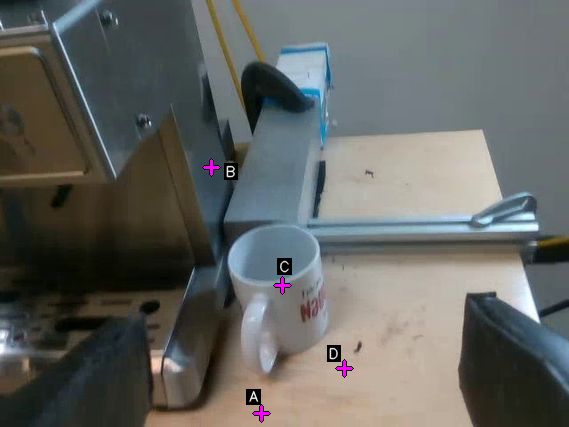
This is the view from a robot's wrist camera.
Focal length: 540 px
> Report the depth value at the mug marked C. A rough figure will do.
The mug marked C sits 44 centimeters from the camera.
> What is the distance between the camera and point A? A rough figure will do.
From where the picture was taken, point A is about 45 centimeters away.
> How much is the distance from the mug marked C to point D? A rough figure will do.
The straight-line distance between the mug marked C and point D is 10 centimeters.
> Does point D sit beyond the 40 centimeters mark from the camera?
yes
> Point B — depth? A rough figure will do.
From the lens, point B is about 54 centimeters away.
